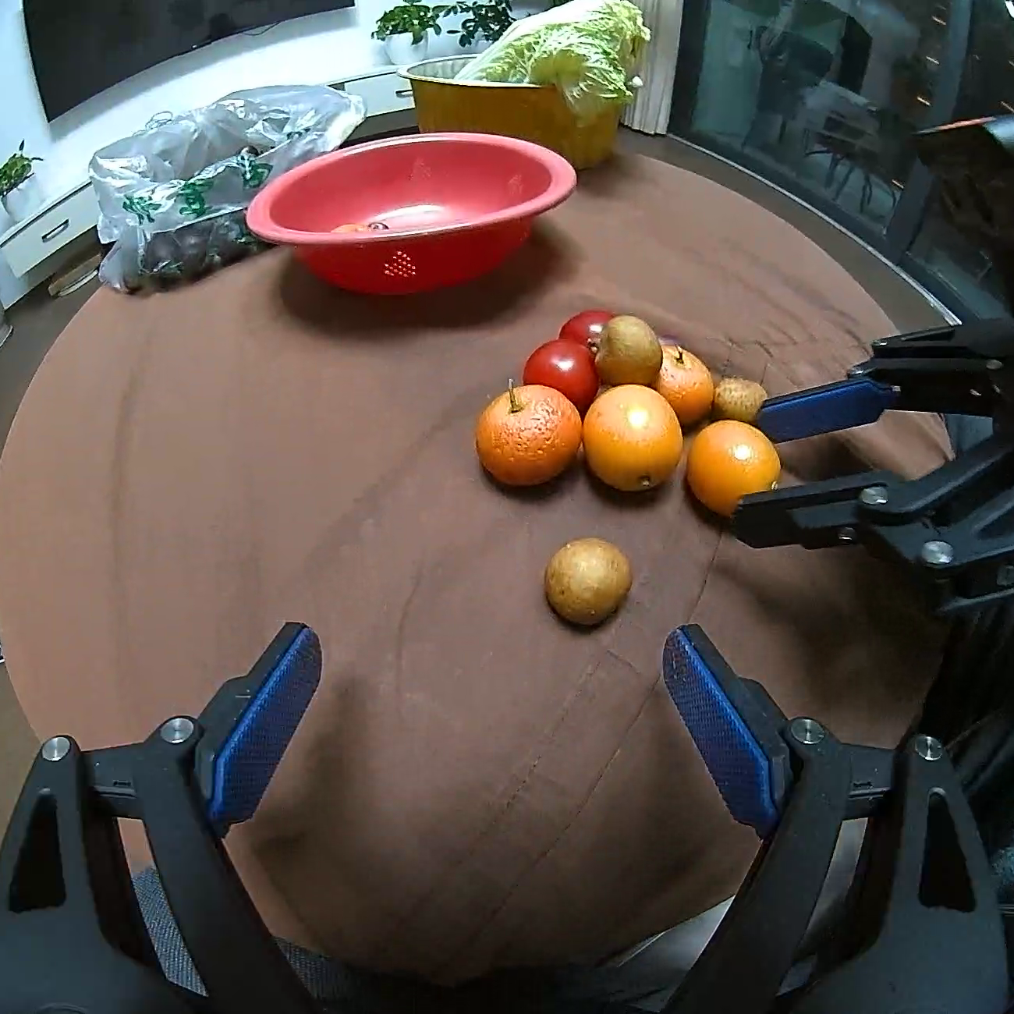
Tell me the width of the brown fruit at column 590, row 572 in the real world.

I'd estimate 2.7 cm.

Quick one: the plastic bag at column 174, row 188 or the brown fruit at column 590, row 572, which is farther out from the camera?

That would be the plastic bag.

